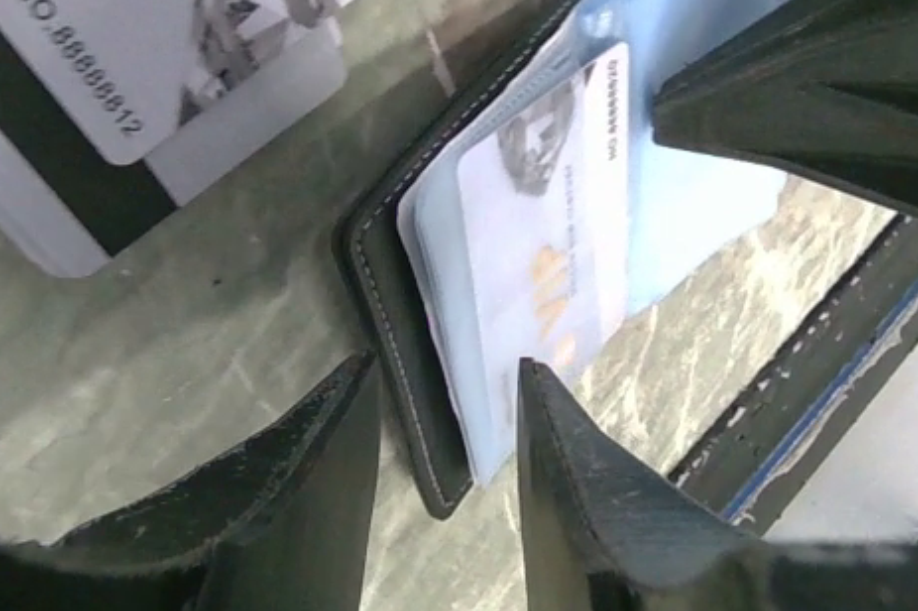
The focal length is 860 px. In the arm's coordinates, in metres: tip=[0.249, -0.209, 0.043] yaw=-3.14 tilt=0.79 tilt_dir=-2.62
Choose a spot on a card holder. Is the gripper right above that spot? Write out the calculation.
Card holder: pixel (371, 248)
Spot straight below the gripper: (342, 298)
Gap right in the image ≈ 0.005 m
Gap up in the image ≈ 0.012 m
Image right, in the arm's axes = (cos(yaw), sin(yaw)) = (cos(-3.14), sin(-3.14)) = (-1.000, -0.002)
Image up, in the arm's axes = (-sin(yaw), cos(yaw)) = (0.002, -1.000)
Move = gap right · image right + gap up · image up = 0.005 · (-1.000, -0.002) + 0.012 · (0.002, -1.000) = (-0.005, -0.012) m
Target = tip + move = (0.249, -0.209) + (-0.005, -0.012) = (0.244, -0.221) m
Distance to move = √((-0.005)² + (-0.012)²) = 0.013 m
Lined up (within 0.02 m)? 0.013 < 0.02, so yes
